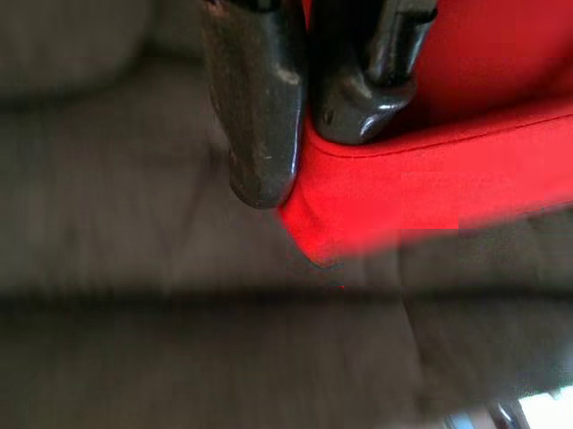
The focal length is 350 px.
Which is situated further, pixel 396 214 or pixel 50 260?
pixel 50 260

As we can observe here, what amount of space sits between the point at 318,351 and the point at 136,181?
31.4cm

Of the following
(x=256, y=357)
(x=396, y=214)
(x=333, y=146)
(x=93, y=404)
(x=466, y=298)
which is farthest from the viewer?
(x=466, y=298)

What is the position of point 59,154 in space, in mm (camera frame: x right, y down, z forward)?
(-242, -62, 372)

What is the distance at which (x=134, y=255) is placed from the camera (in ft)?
1.33

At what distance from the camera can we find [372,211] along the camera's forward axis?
0.272ft

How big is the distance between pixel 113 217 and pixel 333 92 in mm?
393

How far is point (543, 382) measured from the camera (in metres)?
0.81

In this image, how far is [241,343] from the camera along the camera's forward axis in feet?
1.38

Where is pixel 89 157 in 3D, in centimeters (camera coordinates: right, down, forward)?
(-21.7, -6.0, 38.5)

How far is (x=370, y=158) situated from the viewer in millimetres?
68

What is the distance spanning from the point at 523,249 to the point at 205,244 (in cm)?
77.1

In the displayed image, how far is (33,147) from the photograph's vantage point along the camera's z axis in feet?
1.19

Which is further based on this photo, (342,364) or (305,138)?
(342,364)

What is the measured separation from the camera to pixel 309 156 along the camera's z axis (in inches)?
2.73

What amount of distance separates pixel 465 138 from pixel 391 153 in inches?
0.56

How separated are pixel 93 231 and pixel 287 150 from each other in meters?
0.39

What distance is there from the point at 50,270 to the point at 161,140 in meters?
0.19

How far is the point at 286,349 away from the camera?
44.4 cm

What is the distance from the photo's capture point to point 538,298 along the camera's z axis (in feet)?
2.68

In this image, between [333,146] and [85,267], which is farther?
[85,267]

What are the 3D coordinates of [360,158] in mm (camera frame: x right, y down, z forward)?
(14, -10, 68)

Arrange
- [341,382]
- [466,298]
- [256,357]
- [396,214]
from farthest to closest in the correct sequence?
[466,298], [341,382], [256,357], [396,214]
